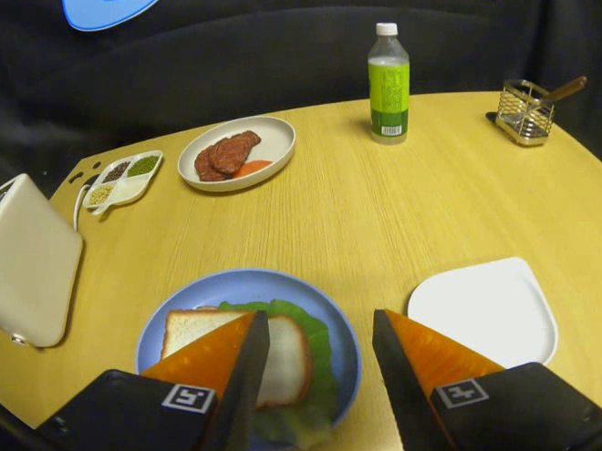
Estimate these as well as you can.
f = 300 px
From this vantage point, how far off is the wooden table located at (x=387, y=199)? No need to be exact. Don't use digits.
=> Three hundred fifty-eight millimetres.
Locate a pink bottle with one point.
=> Can't see any pink bottle.
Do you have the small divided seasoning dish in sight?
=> Yes.
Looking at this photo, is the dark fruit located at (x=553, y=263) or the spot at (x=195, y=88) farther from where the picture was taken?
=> Can't see any dark fruit.
